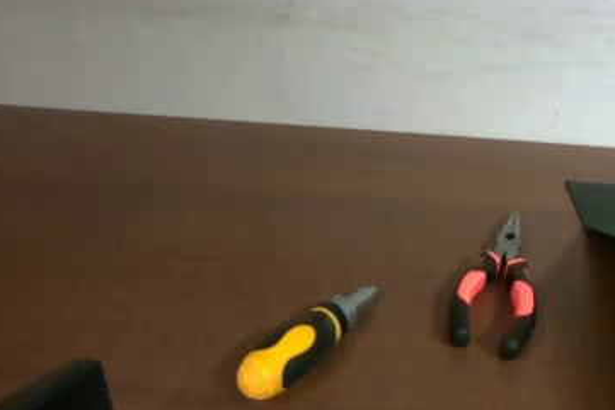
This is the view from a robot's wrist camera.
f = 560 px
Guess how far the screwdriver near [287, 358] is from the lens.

about 288 mm

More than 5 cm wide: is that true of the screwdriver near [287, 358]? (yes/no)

no

